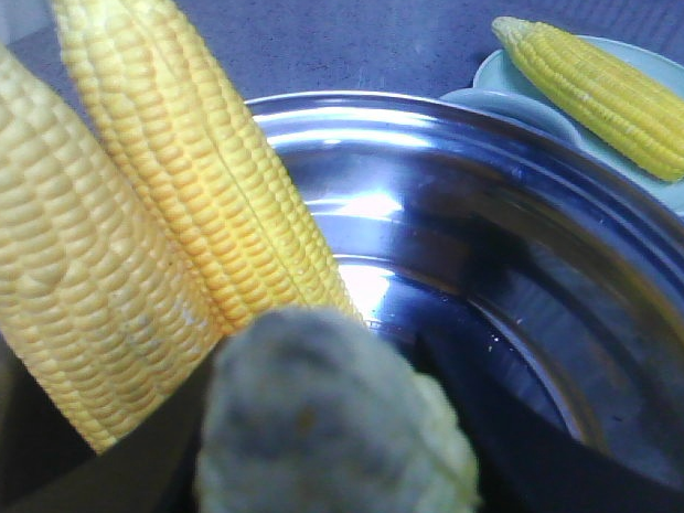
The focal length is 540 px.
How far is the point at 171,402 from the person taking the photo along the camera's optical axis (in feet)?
0.309

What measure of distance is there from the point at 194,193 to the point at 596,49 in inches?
14.08

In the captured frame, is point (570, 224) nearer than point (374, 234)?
Yes

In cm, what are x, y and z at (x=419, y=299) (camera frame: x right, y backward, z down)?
(3.6, -25.7, 2.0)

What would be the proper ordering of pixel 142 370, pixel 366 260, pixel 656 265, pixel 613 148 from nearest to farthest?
pixel 142 370
pixel 656 265
pixel 366 260
pixel 613 148

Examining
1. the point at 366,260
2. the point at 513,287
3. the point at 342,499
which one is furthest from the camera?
the point at 366,260

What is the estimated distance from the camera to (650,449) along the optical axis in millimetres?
187

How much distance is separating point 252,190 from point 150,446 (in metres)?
0.096

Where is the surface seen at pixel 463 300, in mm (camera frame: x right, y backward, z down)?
(55, -251, 20)

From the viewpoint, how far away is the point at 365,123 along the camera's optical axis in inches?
8.49

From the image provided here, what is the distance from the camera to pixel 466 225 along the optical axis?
0.230 m

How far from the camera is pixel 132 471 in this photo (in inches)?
2.89

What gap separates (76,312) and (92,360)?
0.014m

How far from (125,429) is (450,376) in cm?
8.8

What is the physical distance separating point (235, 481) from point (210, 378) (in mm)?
33

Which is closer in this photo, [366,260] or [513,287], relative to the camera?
[513,287]

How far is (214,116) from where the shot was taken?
0.514 ft

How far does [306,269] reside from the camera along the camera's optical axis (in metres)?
0.178

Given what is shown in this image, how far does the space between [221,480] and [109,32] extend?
0.121 meters

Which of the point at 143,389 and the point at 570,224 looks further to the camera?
the point at 570,224

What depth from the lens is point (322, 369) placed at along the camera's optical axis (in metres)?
0.076

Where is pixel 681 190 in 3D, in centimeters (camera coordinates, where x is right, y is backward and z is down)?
(23.0, -37.7, -4.5)

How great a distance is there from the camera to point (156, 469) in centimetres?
8.2
